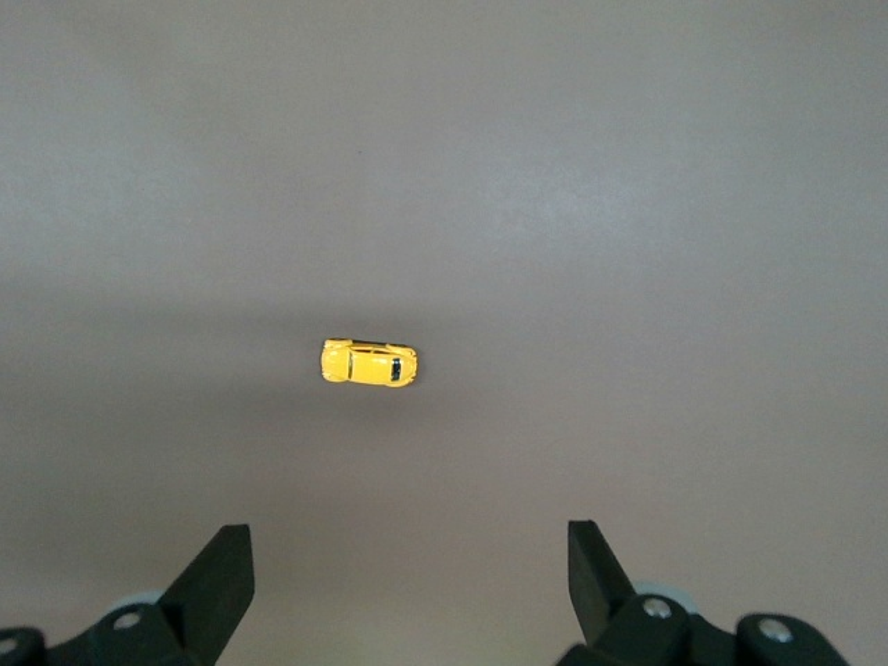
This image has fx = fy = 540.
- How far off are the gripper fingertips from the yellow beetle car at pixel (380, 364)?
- About 41.1 centimetres.
